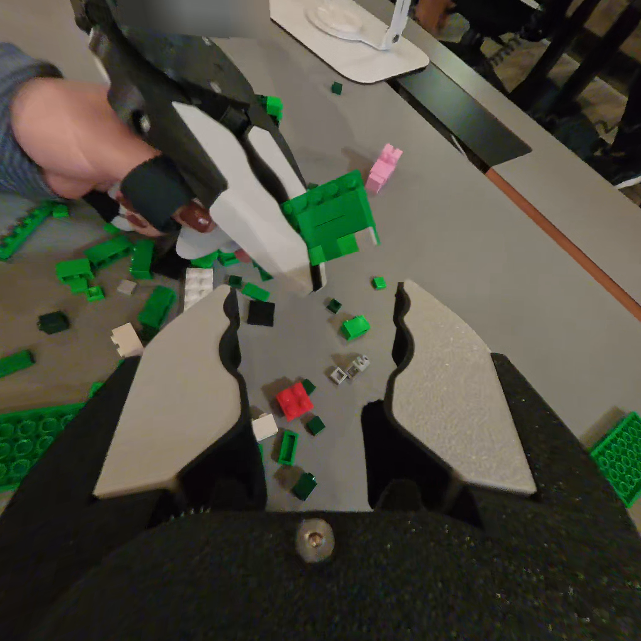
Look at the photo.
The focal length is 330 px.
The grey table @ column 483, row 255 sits 28.8 cm from the camera.
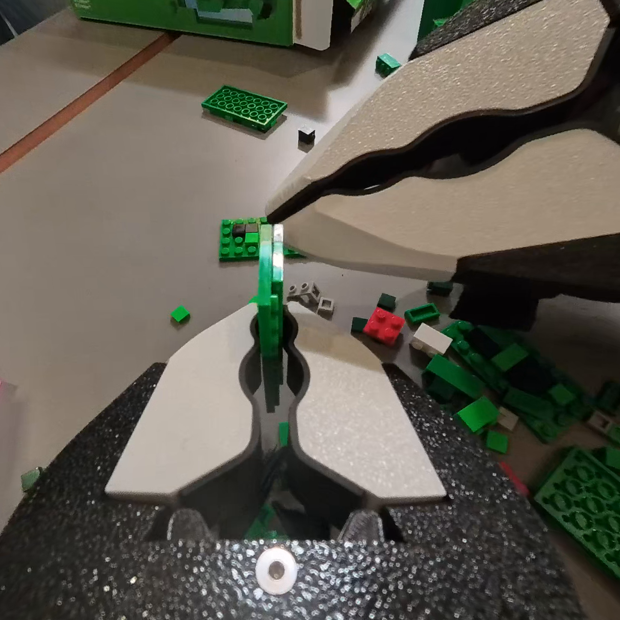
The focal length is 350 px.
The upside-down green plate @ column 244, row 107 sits 28.5 cm from the camera.
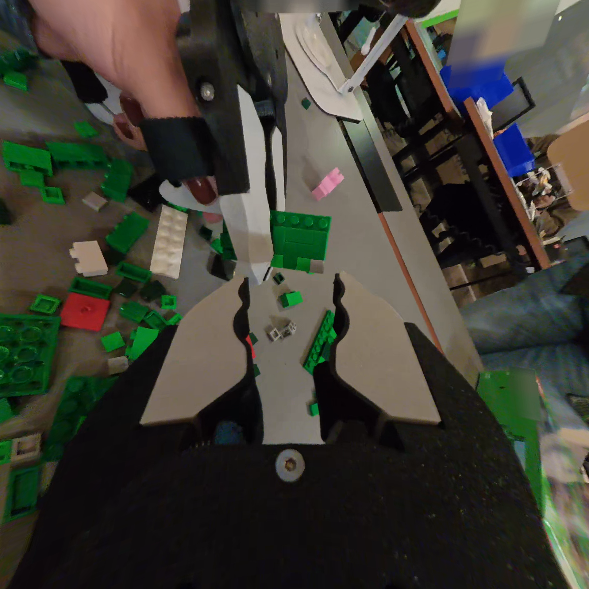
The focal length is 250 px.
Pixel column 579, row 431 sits 51.5 cm from the camera.
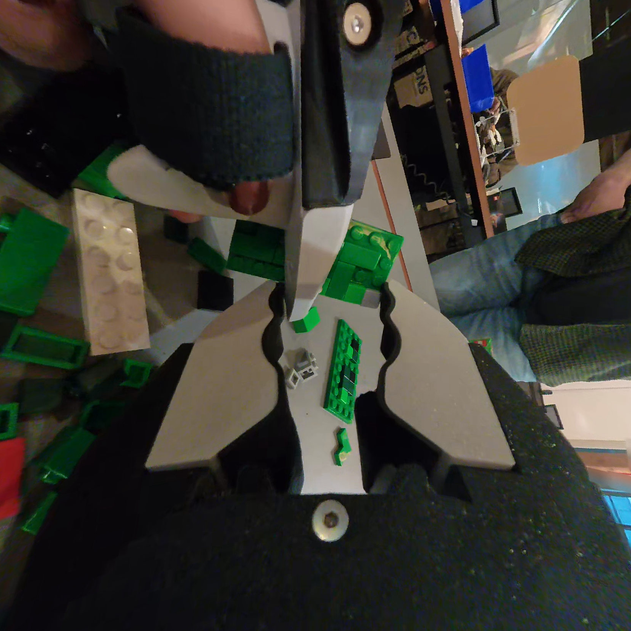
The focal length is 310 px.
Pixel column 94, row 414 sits 8.9 cm from the camera.
